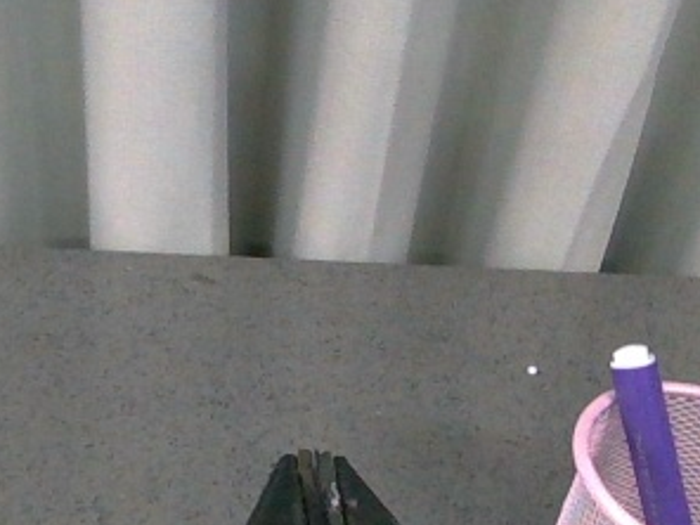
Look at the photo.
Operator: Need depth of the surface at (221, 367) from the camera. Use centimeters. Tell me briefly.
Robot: From where the picture was taken, the surface at (221, 367) is about 49.1 cm away.
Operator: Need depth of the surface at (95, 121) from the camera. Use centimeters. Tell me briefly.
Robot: From where the picture was taken, the surface at (95, 121) is about 53.4 cm away.
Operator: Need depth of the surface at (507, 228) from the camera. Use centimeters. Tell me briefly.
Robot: From where the picture was taken, the surface at (507, 228) is about 60.9 cm away.
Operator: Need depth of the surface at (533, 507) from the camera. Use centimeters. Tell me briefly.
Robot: From where the picture was taken, the surface at (533, 507) is about 43.5 cm away.
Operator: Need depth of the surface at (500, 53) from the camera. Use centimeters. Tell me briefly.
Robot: From where the picture was taken, the surface at (500, 53) is about 57.1 cm away.
